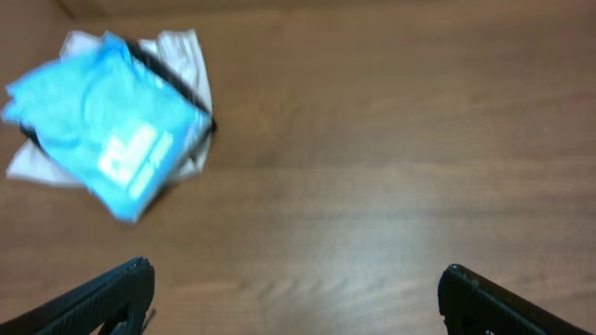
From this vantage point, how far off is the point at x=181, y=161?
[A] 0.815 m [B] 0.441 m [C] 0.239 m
B
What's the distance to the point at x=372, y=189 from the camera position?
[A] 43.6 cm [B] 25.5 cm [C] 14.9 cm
A
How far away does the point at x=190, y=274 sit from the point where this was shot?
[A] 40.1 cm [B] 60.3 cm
A
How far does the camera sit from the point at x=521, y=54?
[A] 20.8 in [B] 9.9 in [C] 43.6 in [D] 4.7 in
A
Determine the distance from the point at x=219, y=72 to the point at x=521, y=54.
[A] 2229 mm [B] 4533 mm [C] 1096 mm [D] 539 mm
D
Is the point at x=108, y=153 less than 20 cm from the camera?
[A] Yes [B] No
B
